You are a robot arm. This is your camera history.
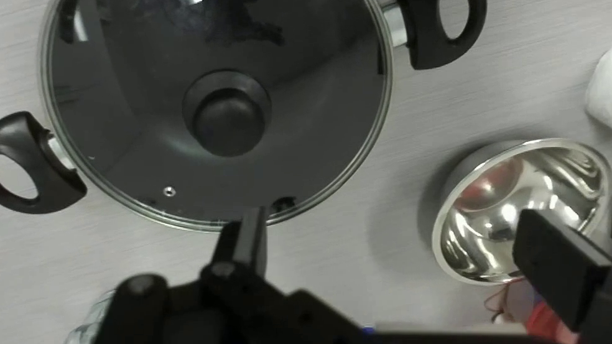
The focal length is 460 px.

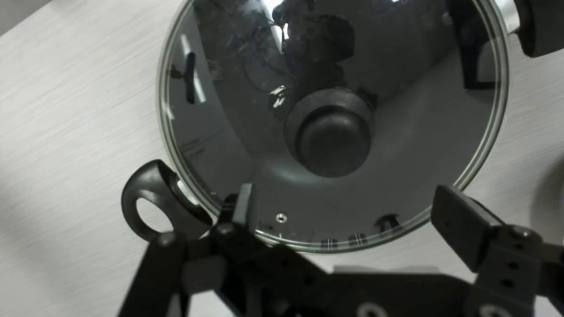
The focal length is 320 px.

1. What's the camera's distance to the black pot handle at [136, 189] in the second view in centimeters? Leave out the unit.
28.4
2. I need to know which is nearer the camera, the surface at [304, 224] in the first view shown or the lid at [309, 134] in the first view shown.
lid at [309, 134] in the first view shown
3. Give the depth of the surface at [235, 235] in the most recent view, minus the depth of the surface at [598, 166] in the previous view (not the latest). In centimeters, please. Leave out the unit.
-34.5
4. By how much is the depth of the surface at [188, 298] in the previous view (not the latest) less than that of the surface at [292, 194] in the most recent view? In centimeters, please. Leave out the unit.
17.6
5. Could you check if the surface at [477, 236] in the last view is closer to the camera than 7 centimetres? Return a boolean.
false
